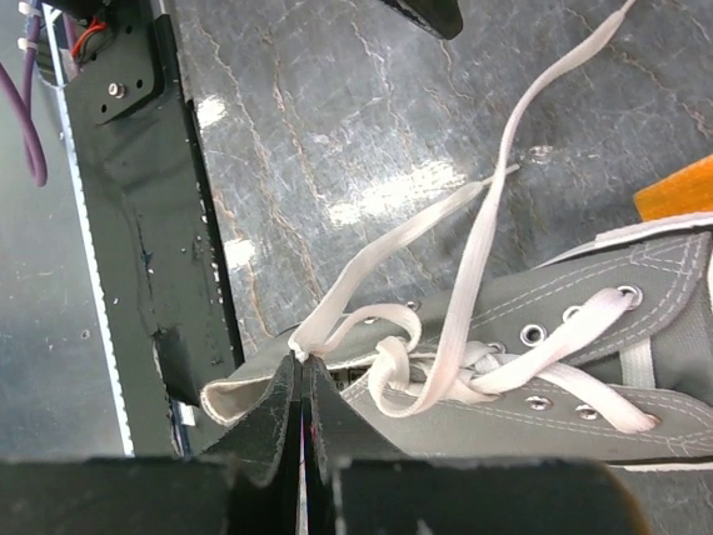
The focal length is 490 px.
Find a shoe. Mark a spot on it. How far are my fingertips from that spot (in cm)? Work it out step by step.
Where the fingertips would meet: pixel (304, 369), depth ≈ 14.9 cm
Shoe: pixel (586, 361), depth ≈ 17.4 cm
Forward = object depth − fingertip depth = 17.4 − 14.9 = 2.5 cm
Right of the fingertips ≈ 10.0 cm
Down from the fingertips ≈ 0.1 cm
Distance = √(forward² + right² + down²) = √(2.5² + 10.0² + 0.1²) = 10.3 cm
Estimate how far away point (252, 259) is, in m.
0.303
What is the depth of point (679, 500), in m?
0.196
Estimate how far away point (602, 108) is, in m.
0.201
